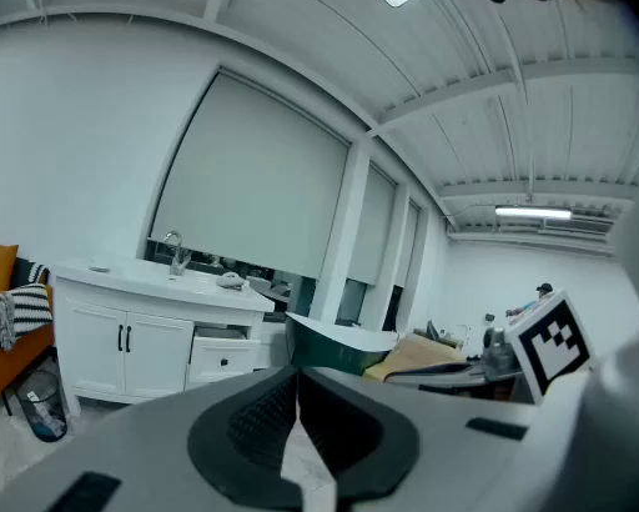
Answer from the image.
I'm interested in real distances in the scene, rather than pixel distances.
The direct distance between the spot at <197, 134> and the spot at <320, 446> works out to 1.85 m.
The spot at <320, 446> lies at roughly 0.07 m from the camera.
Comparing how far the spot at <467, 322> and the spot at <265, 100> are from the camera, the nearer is the spot at <265, 100>.
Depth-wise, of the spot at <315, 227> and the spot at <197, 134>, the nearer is the spot at <197, 134>.
